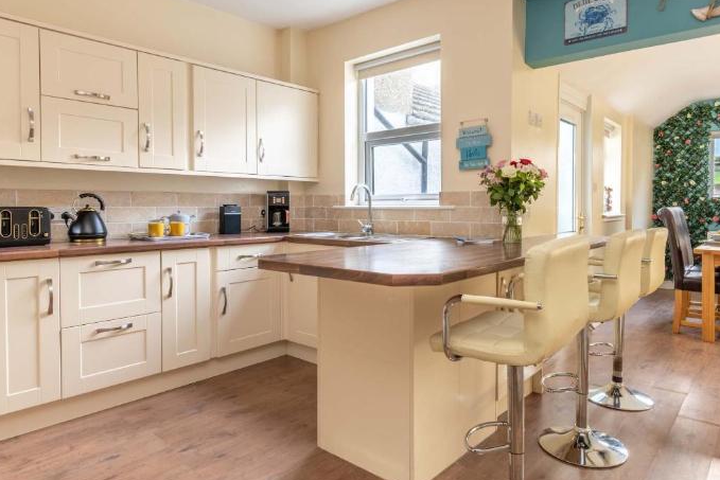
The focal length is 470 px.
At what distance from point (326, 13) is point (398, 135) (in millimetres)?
1128

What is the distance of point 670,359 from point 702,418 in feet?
3.37

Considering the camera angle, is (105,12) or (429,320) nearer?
(429,320)

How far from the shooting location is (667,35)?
8.17ft

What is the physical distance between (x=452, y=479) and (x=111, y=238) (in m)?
2.63

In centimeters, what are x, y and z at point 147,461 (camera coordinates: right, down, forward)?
(-94, 98, 219)

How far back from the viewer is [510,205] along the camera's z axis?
8.59 feet

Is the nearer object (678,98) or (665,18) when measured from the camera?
(665,18)

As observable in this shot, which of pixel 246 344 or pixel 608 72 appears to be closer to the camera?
pixel 246 344

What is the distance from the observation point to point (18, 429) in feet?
8.19

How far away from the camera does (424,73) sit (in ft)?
11.7

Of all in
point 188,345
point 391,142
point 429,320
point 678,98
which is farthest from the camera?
point 678,98

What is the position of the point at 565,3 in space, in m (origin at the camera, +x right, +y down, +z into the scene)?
(1.31, -1.50, 2.84)

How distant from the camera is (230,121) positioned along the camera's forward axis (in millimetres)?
3496

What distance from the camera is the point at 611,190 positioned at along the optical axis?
18.6 feet

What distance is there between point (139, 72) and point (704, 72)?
5.36m

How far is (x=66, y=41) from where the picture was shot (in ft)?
8.93

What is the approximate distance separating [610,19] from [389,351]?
2.38 m

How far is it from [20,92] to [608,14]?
3354 millimetres

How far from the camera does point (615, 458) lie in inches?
80.4

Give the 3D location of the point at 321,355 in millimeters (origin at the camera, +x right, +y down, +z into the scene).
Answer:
(-168, 527, 2201)

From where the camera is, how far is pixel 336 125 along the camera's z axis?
3976 millimetres

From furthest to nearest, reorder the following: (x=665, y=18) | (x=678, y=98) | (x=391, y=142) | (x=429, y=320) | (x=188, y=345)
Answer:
(x=678, y=98), (x=391, y=142), (x=188, y=345), (x=665, y=18), (x=429, y=320)
